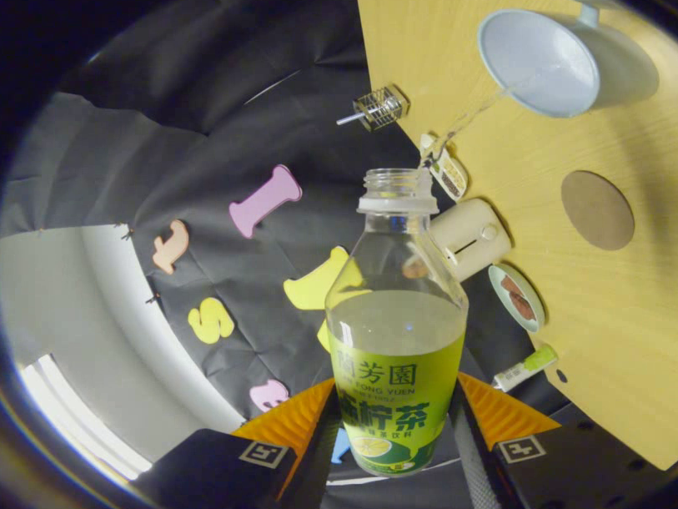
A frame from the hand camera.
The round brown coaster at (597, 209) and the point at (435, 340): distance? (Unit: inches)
roughly 11.7in
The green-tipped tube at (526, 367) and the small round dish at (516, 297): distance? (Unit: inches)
roughly 8.1in
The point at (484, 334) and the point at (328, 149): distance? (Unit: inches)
roughly 32.5in
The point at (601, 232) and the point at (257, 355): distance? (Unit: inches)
roughly 44.8in
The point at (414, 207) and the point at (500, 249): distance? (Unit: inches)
roughly 18.2in
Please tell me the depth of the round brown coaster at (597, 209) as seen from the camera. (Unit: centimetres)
Roughly 19.5cm from the viewpoint.
